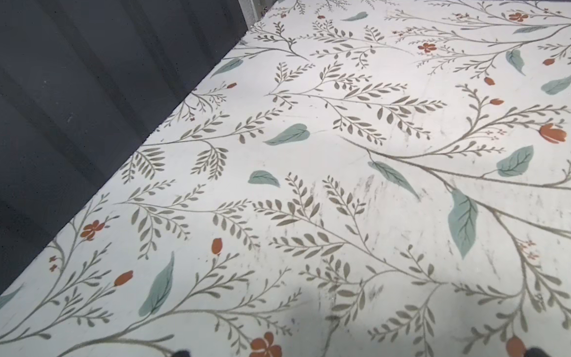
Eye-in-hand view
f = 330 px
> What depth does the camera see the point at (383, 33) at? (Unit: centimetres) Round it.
From where the picture was taken, the point at (383, 33) is about 30 centimetres away.
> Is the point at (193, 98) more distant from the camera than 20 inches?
No
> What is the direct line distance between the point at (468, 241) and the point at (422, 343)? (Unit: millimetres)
The segment joining the point at (468, 241) and the point at (422, 343) has a length of 54 millimetres.
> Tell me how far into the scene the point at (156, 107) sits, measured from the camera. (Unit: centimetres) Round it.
In camera coordinates, the point at (156, 107) has a depth of 36 centimetres.
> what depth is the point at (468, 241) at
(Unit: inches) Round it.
Looking through the camera, the point at (468, 241) is about 6 inches away.
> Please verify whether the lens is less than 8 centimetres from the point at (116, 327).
No
